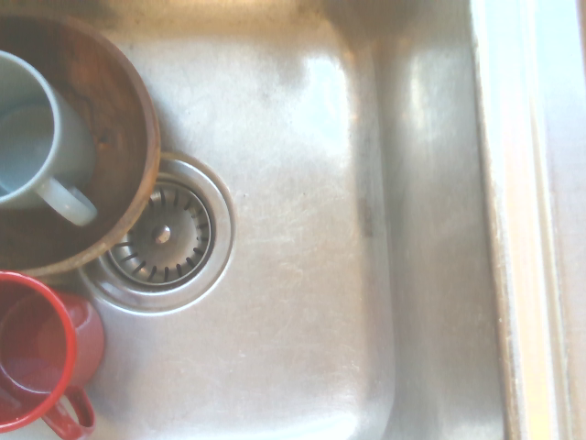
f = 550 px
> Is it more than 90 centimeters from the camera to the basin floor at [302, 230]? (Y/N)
N
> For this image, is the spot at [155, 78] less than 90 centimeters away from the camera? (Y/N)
Y
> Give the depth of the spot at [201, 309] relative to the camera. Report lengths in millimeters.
The depth is 396 millimeters.
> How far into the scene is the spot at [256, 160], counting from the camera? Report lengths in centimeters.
Depth: 40.5 centimeters.
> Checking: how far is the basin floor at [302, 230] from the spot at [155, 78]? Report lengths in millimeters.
Approximately 155 millimeters.
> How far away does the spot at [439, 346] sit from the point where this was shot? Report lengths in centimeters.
Maybe 31.0 centimeters.
